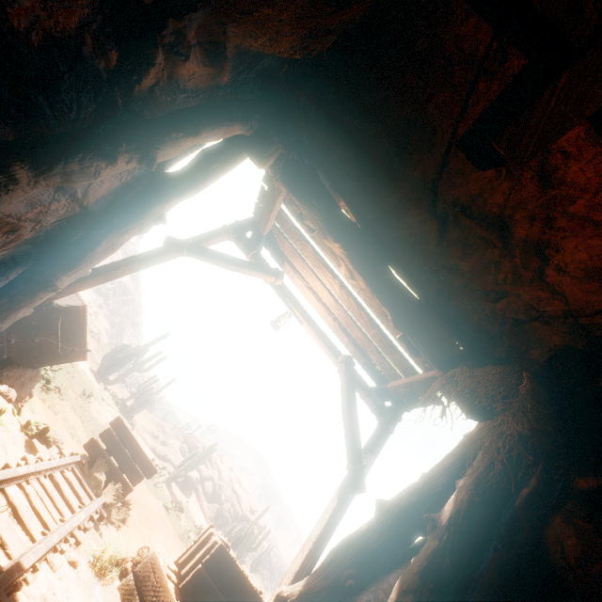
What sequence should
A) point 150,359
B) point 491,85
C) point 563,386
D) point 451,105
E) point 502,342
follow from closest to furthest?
1. point 491,85
2. point 451,105
3. point 563,386
4. point 502,342
5. point 150,359

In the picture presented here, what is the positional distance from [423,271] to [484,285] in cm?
63

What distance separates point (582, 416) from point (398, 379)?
2.68m

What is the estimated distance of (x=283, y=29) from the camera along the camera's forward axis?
2082 millimetres

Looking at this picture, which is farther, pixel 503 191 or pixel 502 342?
pixel 502 342

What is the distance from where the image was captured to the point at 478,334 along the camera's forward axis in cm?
328

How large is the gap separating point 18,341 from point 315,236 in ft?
15.5

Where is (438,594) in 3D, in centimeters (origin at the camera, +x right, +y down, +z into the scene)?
(98, 209, 215)

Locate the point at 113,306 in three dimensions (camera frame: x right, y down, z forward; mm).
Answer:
(-30120, 830, 48312)

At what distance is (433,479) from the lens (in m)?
3.38

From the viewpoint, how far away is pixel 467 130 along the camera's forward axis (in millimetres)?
2430

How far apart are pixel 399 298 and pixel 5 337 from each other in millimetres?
5511

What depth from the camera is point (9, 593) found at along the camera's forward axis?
6.72 ft

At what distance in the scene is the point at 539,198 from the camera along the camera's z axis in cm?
237

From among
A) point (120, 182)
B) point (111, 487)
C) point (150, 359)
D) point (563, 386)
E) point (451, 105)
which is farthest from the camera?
point (150, 359)

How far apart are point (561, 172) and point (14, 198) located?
13.9ft

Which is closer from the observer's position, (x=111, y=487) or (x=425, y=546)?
(x=425, y=546)

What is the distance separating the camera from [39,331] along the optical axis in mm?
4625

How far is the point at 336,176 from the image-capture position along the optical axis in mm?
3486

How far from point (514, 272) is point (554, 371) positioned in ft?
3.28

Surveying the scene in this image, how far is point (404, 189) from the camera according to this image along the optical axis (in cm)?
303

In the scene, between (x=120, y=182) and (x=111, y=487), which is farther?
(x=111, y=487)

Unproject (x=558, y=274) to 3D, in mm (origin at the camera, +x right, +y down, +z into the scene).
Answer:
(2132, -222, 2494)
